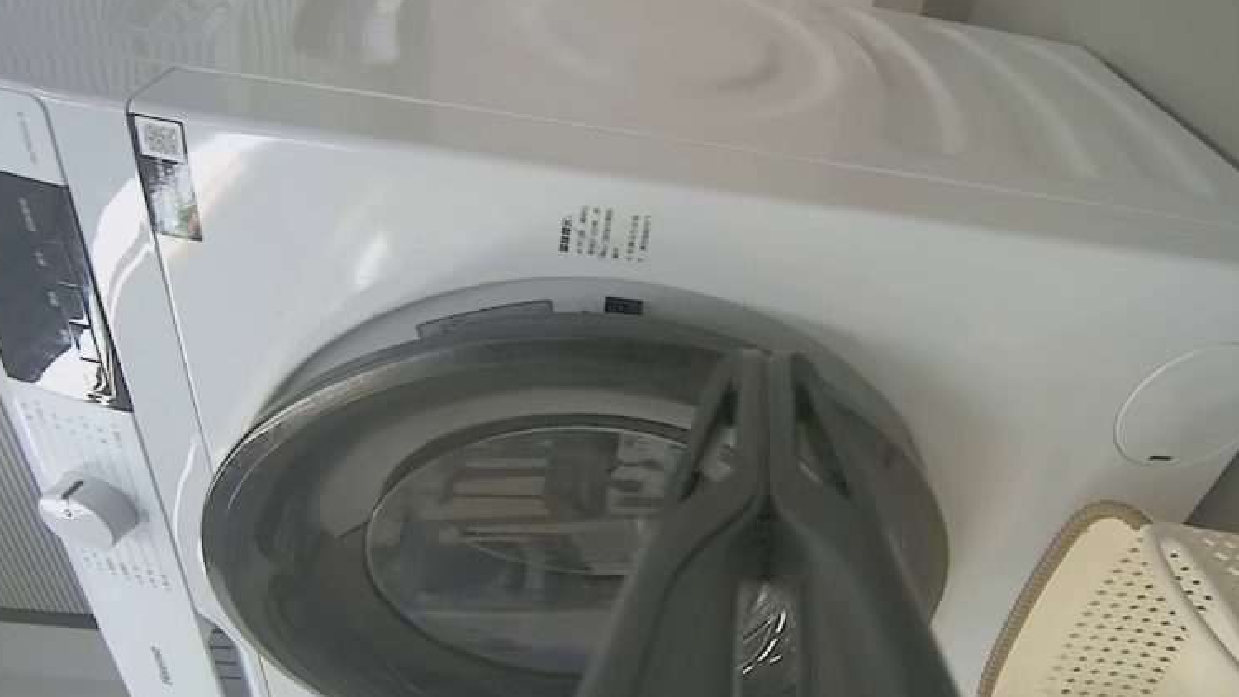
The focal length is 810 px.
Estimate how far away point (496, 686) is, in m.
0.60
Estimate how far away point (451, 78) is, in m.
0.43
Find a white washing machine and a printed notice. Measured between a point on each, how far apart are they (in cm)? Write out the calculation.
White washing machine: at (387, 180), depth ≈ 38.1 cm
Printed notice: at (607, 233), depth ≈ 40.3 cm
Gap across the image ≈ 10.3 cm
Depth gap = 40.3 - 38.1 = 2.2 cm
Distance = √(gap across the image² + depth gap²) = √(10.3² + 2.2²) = 10.5 cm
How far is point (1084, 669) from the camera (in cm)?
58.6
